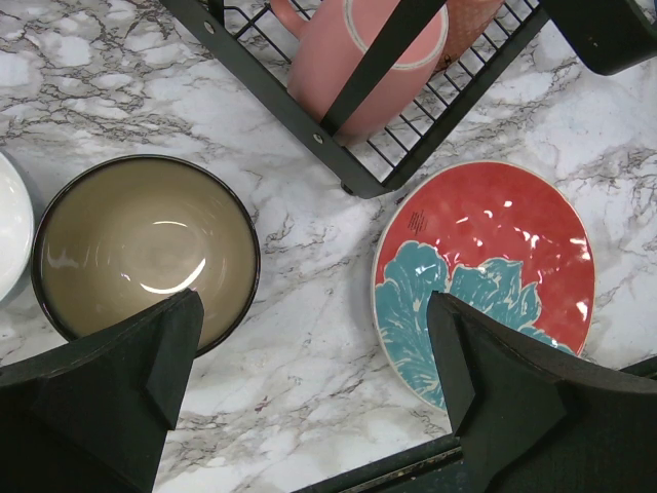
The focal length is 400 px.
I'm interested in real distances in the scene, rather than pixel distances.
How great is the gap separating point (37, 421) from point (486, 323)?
101mm

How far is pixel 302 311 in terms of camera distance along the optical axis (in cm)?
32.1

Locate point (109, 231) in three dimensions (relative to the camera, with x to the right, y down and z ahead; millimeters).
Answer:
(-141, -13, 252)

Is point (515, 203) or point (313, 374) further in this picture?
point (515, 203)

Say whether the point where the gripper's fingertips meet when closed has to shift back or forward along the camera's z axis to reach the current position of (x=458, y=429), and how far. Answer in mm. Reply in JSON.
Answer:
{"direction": "back", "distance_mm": 29}

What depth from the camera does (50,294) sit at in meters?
0.220

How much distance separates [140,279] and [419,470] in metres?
0.282

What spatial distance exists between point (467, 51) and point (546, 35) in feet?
0.296

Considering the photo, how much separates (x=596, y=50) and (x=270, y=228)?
24.4 cm

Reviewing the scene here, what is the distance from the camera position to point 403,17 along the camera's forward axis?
5.50 inches

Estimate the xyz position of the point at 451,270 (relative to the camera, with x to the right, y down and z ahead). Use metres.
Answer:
(0.101, 0.016, 0.342)

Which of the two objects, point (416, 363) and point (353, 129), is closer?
point (353, 129)

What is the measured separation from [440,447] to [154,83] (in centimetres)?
37.9

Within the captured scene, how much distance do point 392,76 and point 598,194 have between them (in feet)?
0.996

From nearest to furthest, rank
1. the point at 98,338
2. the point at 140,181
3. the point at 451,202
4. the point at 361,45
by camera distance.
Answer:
the point at 98,338, the point at 361,45, the point at 140,181, the point at 451,202

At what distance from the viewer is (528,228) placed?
35.7cm

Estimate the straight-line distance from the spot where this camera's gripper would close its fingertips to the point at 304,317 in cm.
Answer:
17.7

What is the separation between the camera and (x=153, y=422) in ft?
0.366

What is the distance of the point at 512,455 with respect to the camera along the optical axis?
0.085 meters

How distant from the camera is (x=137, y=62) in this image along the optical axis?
0.289 meters

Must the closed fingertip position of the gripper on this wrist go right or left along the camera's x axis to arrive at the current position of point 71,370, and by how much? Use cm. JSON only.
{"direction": "left", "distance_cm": 4.4}

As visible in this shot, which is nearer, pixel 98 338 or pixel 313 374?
pixel 98 338

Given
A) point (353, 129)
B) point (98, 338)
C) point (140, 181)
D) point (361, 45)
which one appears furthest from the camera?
point (353, 129)

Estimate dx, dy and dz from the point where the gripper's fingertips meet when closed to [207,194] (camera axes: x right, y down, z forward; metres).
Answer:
(-0.070, -0.054, 0.100)

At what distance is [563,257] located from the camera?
0.361 m

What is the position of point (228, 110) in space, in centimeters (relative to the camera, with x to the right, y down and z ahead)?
(-7.9, -10.8, 30.6)

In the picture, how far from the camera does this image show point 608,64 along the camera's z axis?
0.343 ft
